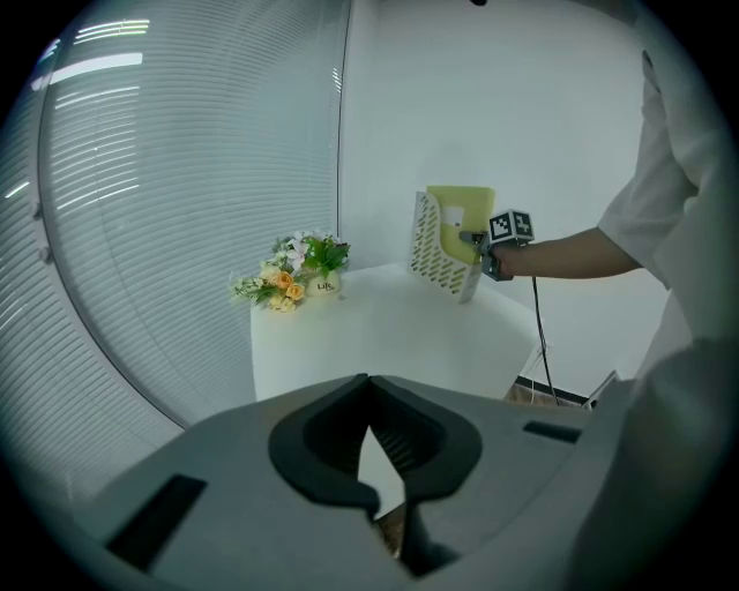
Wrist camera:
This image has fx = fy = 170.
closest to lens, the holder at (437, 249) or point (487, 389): point (487, 389)
